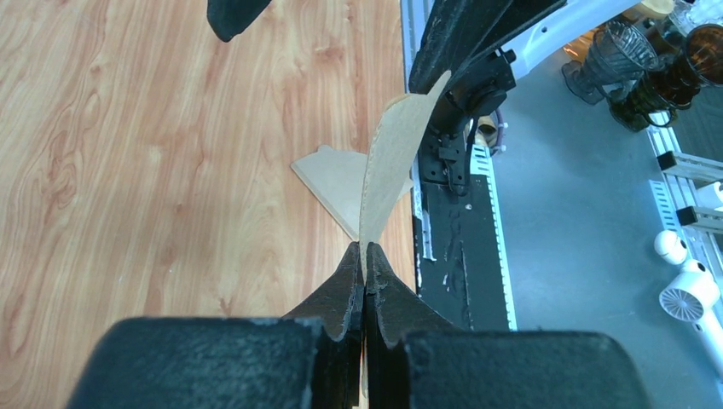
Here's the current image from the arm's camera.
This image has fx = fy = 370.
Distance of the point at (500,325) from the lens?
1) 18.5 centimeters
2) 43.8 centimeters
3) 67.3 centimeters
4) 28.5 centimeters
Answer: 2
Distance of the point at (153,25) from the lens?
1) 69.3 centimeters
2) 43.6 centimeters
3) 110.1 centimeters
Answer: 2
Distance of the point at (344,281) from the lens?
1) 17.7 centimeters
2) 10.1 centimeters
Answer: 2
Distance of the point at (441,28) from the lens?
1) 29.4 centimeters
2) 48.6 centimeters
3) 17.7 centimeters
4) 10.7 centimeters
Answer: 4
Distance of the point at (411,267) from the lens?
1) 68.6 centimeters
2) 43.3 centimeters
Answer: 2
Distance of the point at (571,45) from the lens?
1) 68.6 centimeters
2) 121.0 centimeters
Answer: 1
